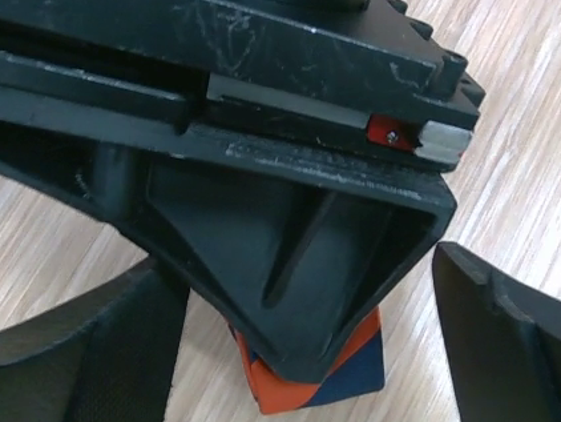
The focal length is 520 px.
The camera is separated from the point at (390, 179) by 9.3 centimeters.
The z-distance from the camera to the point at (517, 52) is 19.0 centimeters.
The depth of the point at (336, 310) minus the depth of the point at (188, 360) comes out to -5.4 centimeters.
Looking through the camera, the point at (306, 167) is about 8.8 centimeters away.
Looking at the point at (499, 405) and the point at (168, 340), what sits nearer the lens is the point at (499, 405).
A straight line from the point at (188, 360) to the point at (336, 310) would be 7.6 centimeters long.
